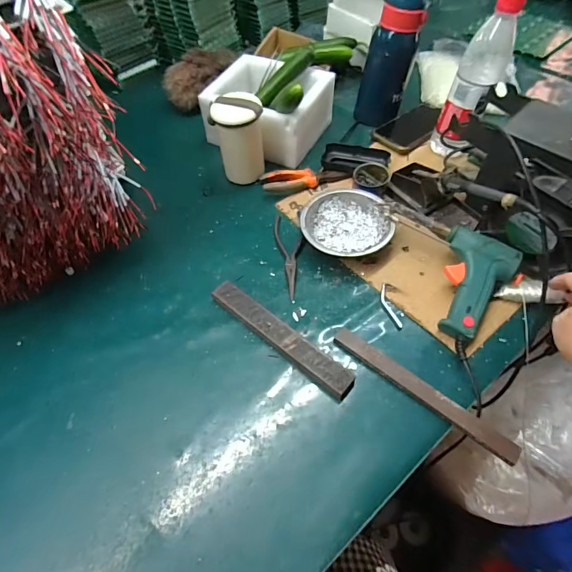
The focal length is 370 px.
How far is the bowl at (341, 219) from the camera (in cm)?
54.0
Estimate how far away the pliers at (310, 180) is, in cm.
62.3
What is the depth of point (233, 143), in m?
0.573
